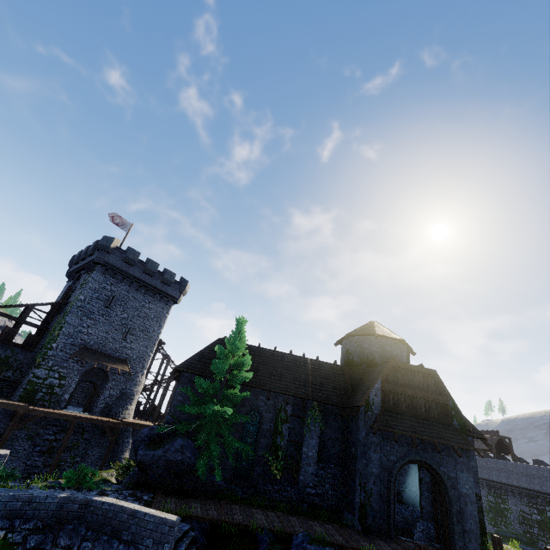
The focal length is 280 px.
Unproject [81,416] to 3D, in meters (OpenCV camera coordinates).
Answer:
(-16.90, 12.33, 23.98)

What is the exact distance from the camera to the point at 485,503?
38375 mm

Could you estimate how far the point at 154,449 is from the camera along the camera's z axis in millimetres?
13773

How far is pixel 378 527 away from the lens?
14.0m

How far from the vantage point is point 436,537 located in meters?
14.7

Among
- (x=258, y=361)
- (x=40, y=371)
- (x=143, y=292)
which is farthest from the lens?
(x=143, y=292)

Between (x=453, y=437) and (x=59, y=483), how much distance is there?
2488cm

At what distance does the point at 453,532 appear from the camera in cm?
1416

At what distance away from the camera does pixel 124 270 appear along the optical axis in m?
31.2

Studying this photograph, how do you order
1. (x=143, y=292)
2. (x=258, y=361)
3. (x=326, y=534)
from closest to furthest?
(x=326, y=534) < (x=258, y=361) < (x=143, y=292)

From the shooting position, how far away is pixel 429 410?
17.1m

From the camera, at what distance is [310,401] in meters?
19.0

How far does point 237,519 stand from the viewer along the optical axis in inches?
464

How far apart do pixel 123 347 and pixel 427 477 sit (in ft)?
97.8

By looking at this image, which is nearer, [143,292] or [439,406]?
[439,406]

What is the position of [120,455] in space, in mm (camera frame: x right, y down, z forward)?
(-15329, 17891, 27328)

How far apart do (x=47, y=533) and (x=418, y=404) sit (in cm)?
1812

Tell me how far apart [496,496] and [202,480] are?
4553cm

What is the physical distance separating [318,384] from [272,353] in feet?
13.7

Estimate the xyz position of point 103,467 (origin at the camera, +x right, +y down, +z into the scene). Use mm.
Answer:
(-15508, 17374, 24875)

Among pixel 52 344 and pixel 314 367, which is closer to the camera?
pixel 314 367

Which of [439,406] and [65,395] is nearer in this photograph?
[439,406]

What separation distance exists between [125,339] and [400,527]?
98.6ft
